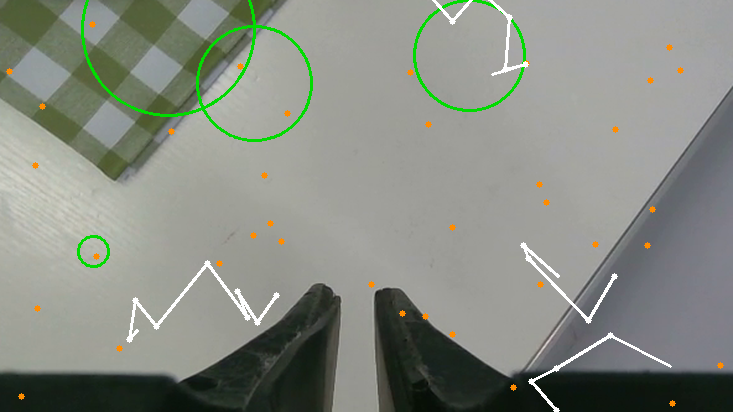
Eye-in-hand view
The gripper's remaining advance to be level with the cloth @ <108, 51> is 0.208 meters.
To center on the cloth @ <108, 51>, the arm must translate left.
